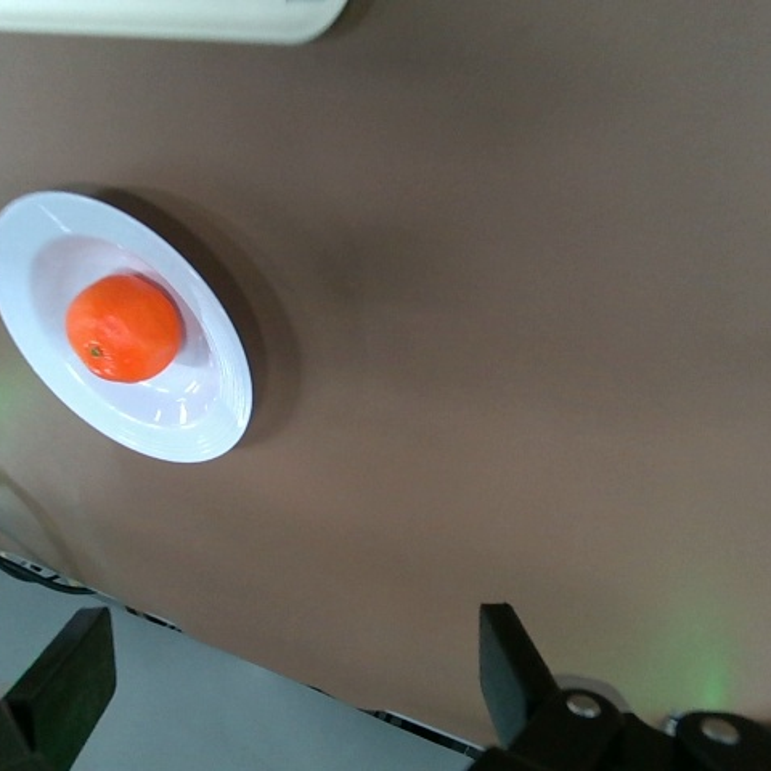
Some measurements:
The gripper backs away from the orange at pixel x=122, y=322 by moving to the right.
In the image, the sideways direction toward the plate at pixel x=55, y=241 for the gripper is left.
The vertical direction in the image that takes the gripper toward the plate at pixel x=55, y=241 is up.
